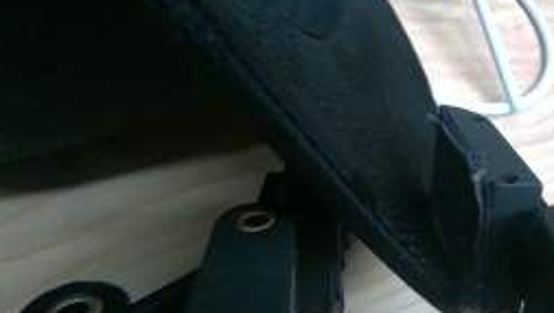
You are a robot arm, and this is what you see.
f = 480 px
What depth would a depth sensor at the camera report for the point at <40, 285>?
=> 5.4 in or so.
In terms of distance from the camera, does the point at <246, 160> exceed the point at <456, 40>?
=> no
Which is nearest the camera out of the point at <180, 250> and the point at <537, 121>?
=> The point at <180, 250>, it seems.
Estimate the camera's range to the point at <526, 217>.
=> The depth is 2.9 in.
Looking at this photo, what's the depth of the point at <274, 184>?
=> The depth is 3.6 in.
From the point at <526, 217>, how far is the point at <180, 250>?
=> They're about 4.1 in apart.
